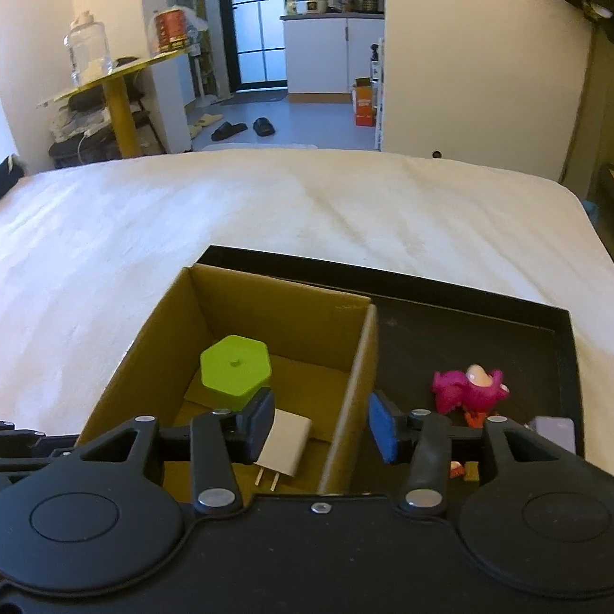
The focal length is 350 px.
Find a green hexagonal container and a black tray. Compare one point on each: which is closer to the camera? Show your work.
Green hexagonal container: pixel (236, 367), depth ≈ 26.0 cm
Black tray: pixel (433, 325), depth ≈ 35.4 cm
Depths: 26.0 < 35.4
Answer: green hexagonal container
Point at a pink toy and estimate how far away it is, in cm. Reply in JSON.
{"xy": [477, 391], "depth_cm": 27.1}
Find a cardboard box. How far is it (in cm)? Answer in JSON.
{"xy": [362, 90], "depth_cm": 185.1}
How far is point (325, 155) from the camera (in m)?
0.657
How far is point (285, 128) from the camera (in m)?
2.057
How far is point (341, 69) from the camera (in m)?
2.203
